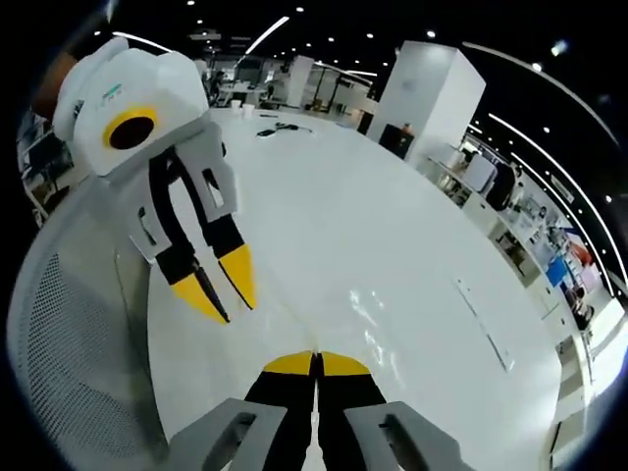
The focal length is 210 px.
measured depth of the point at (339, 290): 30 cm
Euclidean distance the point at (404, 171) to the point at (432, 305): 86 cm
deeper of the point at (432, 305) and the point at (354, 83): the point at (354, 83)
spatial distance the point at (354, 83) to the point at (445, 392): 625 cm
